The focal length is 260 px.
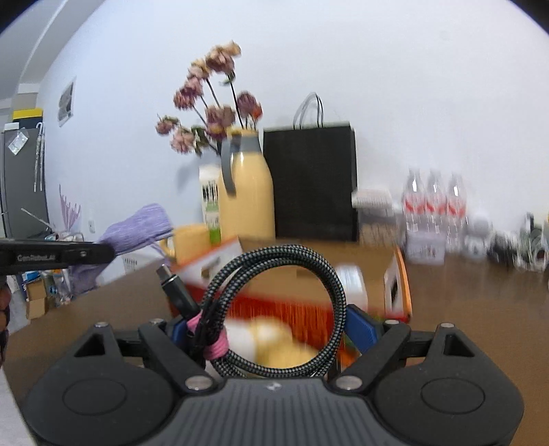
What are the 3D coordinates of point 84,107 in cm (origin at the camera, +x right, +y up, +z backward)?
(-128.2, 94.7, -116.8)

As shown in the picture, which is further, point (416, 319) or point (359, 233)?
point (359, 233)

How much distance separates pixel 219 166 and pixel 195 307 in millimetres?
681

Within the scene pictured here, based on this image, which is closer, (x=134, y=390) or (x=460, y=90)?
(x=134, y=390)

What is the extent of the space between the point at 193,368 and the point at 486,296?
513mm

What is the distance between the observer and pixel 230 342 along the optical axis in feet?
0.625

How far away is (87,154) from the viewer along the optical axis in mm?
1246

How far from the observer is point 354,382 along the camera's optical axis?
0.056m

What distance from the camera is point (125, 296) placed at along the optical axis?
427 millimetres

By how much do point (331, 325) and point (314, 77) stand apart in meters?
0.717

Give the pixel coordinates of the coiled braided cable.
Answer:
(275,309)

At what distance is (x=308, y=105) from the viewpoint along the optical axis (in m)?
0.681

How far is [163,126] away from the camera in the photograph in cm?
70.1

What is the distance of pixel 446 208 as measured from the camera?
558 mm

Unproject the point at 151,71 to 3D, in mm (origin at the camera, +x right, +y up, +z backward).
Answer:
(-571, 821, -875)

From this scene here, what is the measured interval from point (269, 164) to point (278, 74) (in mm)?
324

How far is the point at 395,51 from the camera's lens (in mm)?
517

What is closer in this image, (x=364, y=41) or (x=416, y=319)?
(x=416, y=319)
